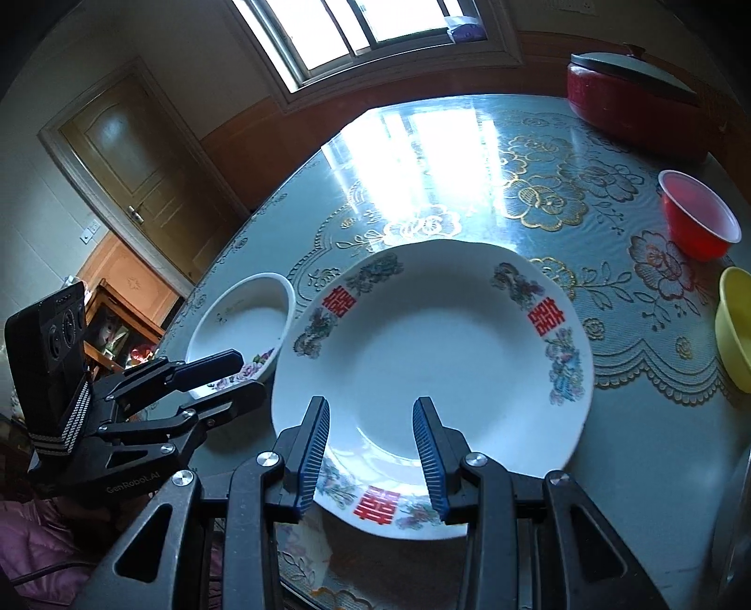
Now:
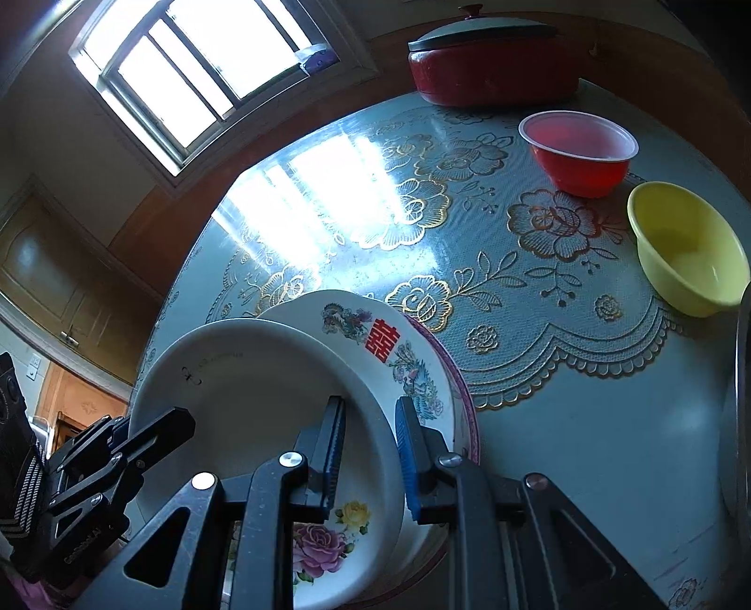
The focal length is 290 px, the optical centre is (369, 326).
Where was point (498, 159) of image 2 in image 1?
[630, 192]
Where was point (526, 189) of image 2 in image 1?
[647, 228]
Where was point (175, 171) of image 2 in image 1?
[292, 89]
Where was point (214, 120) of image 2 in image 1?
[346, 53]
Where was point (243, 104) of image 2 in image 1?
[380, 48]
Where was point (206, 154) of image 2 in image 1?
[329, 82]
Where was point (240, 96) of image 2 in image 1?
[378, 39]
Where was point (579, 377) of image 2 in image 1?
[652, 389]
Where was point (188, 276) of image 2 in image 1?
[300, 183]
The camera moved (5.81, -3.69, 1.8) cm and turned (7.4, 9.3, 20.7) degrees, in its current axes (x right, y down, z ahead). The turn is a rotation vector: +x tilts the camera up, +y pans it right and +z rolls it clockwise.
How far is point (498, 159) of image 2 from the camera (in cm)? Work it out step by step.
Match in image 1: (630, 192)
Lens distortion: too large to triangulate
Depth by eye ≈ 26.4 cm
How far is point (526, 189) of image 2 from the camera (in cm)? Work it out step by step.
Match in image 1: (647, 228)
Lens distortion: too large to triangulate
Depth by eye ≈ 22.3 cm
